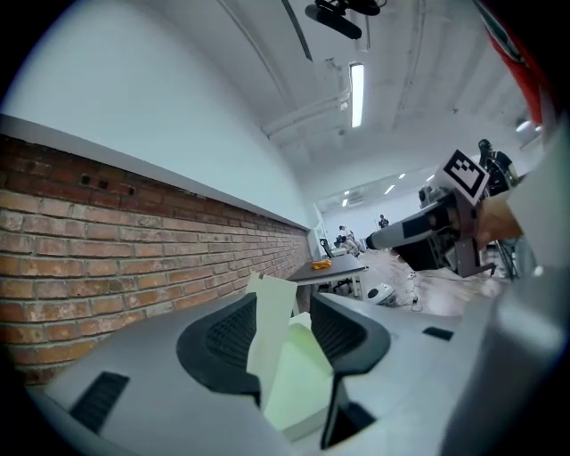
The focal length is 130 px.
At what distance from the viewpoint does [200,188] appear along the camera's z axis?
1.960 ft

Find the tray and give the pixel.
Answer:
(307, 378)

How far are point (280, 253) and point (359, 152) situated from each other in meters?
3.209

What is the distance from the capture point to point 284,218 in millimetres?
1616

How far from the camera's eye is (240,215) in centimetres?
102.2

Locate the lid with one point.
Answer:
(269, 326)

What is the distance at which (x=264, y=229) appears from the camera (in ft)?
4.306

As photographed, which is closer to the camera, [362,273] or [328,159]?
[362,273]

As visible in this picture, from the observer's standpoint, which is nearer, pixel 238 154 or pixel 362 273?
pixel 238 154

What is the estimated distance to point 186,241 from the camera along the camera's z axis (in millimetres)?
555

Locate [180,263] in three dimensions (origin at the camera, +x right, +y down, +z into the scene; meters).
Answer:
(-0.456, 0.154, 0.496)

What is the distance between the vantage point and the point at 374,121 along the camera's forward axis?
7.956 ft

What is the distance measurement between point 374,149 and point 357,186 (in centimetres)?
112.6

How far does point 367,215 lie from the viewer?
16.417 feet

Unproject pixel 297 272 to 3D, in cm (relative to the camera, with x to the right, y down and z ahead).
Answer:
(18.1, 57.6, 170.4)

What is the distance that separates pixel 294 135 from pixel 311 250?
261.1 cm

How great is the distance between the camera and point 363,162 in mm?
2816

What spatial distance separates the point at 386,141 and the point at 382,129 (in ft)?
1.367

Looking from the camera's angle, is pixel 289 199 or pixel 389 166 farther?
pixel 389 166
